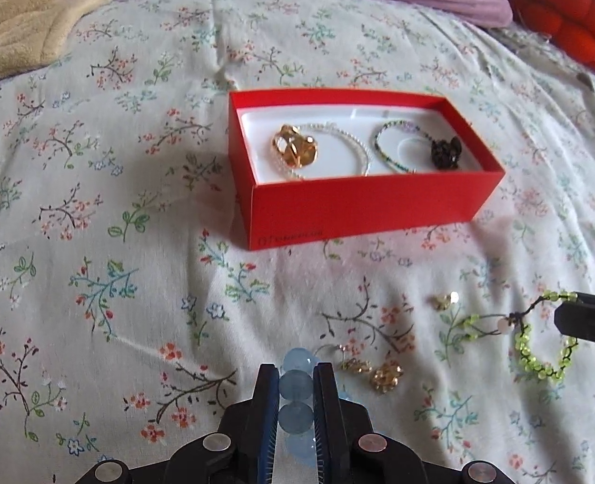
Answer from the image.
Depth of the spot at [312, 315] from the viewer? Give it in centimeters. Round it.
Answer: Estimated at 20 centimeters.
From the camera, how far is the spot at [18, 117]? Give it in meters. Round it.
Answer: Close to 0.29 meters.
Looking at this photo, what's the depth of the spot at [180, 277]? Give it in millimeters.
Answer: The camera is 193 millimeters from the spot at [180, 277].
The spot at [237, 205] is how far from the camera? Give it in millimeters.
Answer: 238 millimeters.
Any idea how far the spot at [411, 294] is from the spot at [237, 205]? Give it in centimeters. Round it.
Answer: Estimated: 13 centimeters.
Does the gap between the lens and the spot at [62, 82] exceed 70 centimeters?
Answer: No.
